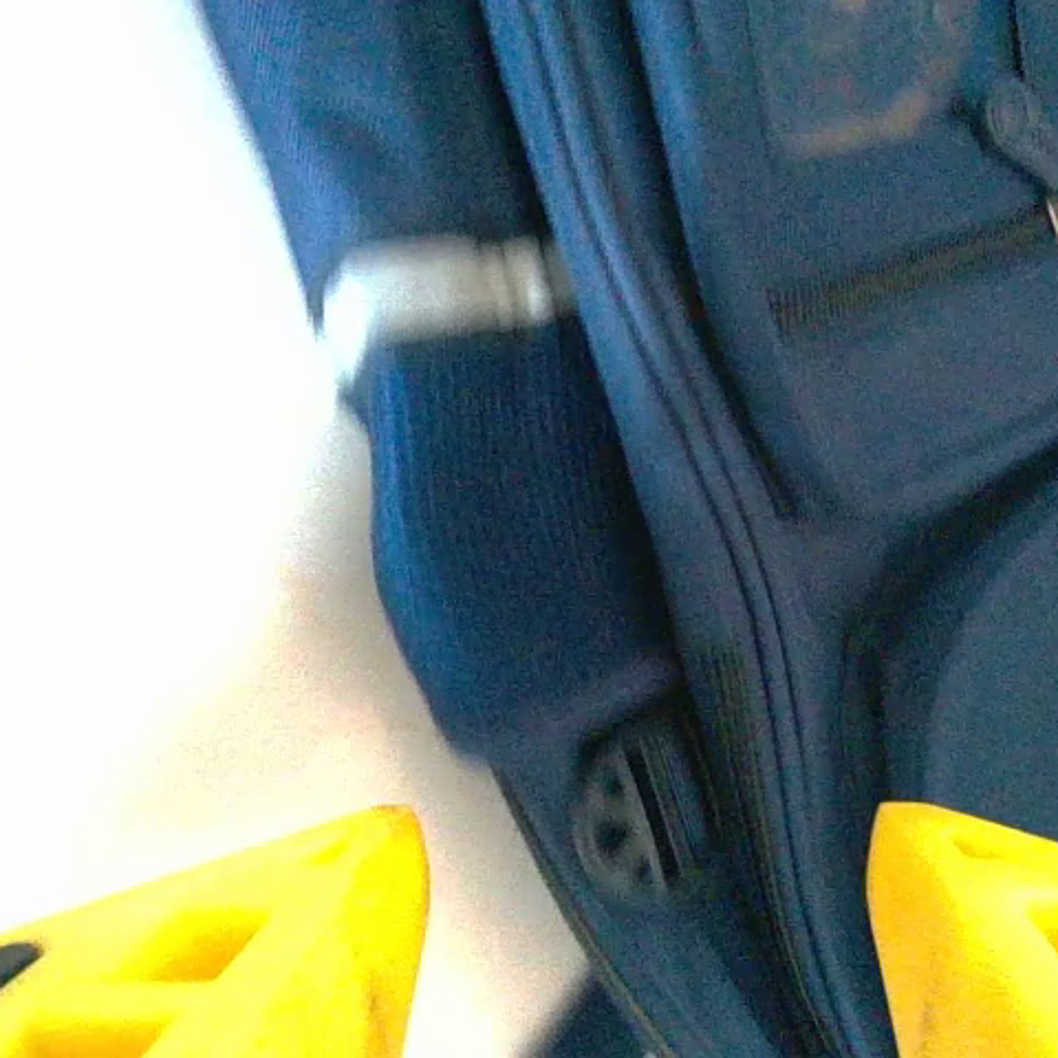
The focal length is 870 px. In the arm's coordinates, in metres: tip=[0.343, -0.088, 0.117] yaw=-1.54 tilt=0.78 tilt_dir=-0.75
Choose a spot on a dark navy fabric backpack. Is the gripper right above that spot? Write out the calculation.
Dark navy fabric backpack: pixel (840, 395)
Spot straight below the gripper: (372, 719)
Error right in the image ≈ 0.066 m
Error up in the image ≈ 0.061 m
Image right, in the arm's axes = (cos(yaw), sin(yaw)) = (cos(-1.54), sin(-1.54)) = (0.031, -1.000)
Image up, in the arm's axes = (-sin(yaw), cos(yaw)) = (1.000, 0.031)
Move = error right × image right + error up × image up = 0.066 × (0.031, -1.000) + 0.061 × (1.000, 0.031) = (0.063, -0.064) m
New position = tip + move = (0.343, -0.088) + (0.063, -0.064) = (0.406, -0.152) m
Length of the move = √(0.063² + (-0.064)²) = 0.090 m
Lined up (within 0.02 m)? 0.090 ≥ 0.02, so no
